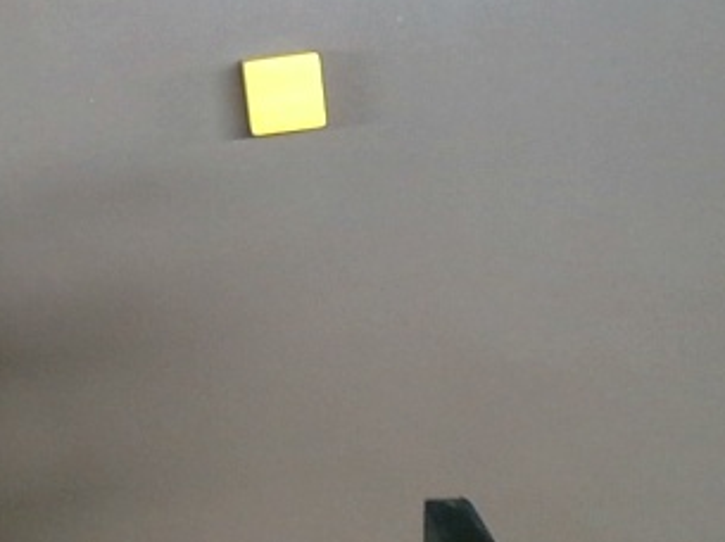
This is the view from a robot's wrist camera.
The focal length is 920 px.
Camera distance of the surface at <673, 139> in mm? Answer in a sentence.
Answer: The distance between the lens and the surface at <673, 139> is 700 millimetres.
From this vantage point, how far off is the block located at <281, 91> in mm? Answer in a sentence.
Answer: The picture puts the block located at <281, 91> at a depth of 621 millimetres.
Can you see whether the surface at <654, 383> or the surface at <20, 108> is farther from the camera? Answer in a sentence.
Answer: Of the pair the surface at <654, 383> and the surface at <20, 108>, the one farther out is the surface at <654, 383>.
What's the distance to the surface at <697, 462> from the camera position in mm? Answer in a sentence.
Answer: The depth of the surface at <697, 462> is 770 millimetres.
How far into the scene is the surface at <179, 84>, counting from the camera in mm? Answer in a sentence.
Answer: In camera coordinates, the surface at <179, 84> has a depth of 637 millimetres.
